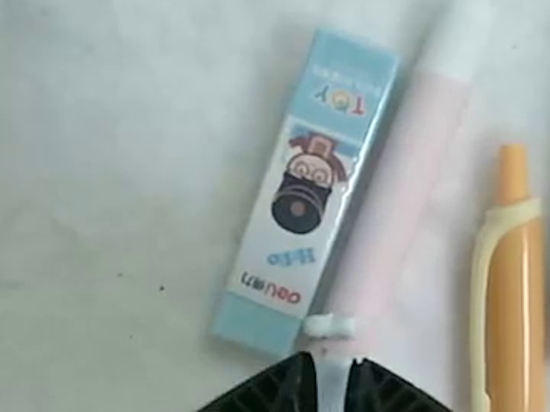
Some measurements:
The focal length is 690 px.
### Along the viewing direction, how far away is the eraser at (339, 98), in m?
0.121 meters

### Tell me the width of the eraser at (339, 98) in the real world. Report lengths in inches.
0.6 inches

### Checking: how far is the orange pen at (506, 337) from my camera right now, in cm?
13.5 centimeters

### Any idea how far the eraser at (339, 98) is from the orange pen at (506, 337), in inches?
2.2 inches

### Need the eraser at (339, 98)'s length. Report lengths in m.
0.059 meters

